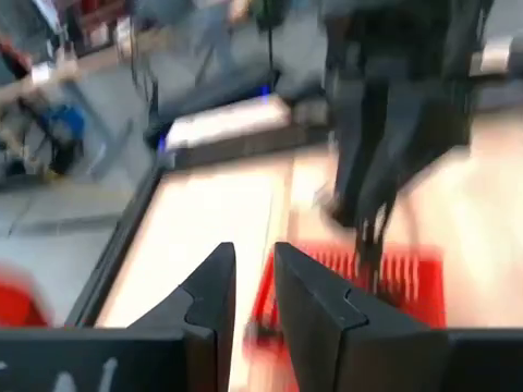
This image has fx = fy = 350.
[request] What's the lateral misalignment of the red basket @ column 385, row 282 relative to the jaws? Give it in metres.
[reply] 0.130 metres to the right.
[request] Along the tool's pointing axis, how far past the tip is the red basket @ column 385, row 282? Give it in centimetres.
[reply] 16.8 centimetres.
